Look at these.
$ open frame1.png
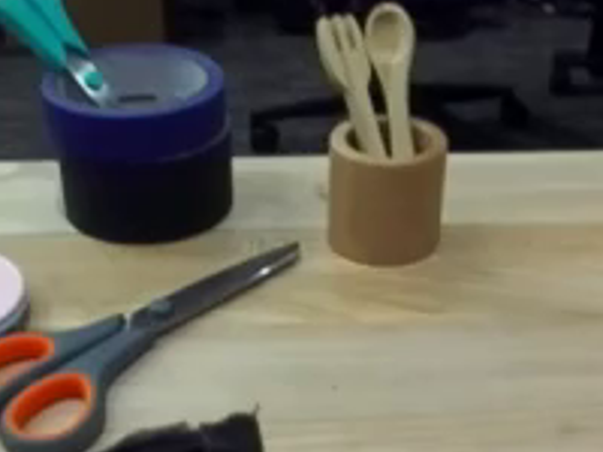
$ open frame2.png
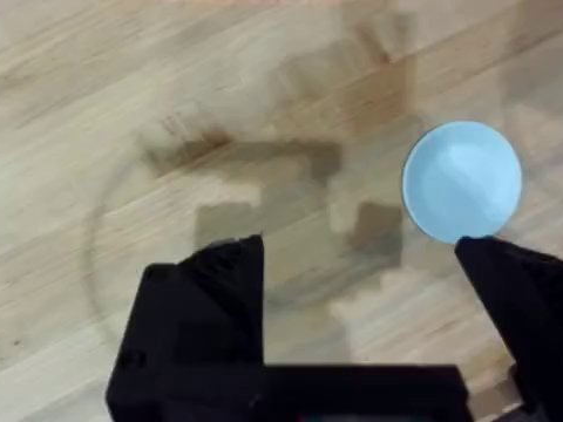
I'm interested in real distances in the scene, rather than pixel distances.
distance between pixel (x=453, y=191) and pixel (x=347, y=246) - 0.11 m.
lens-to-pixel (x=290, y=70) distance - 0.39 m.
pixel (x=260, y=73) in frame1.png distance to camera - 3.03 m.
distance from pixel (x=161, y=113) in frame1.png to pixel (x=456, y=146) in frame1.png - 2.09 m.
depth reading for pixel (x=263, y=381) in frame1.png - 0.48 m.
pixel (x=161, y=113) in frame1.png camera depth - 0.56 m.
